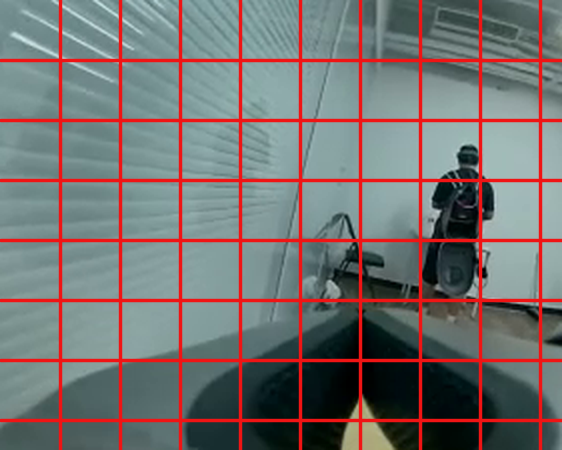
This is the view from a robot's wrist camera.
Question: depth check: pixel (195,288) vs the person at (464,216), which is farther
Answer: person at (464,216)

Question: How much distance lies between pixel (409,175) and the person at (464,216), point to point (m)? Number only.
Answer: 1.14

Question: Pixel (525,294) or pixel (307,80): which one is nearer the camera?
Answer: pixel (307,80)

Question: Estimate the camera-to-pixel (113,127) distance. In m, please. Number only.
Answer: 0.34

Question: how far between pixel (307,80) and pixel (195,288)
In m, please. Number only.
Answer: 0.73

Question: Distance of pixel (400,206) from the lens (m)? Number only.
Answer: 3.33

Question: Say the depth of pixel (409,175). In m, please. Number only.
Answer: 3.26

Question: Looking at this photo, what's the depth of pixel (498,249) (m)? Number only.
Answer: 3.07

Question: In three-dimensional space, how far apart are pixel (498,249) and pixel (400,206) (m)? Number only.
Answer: 1.33

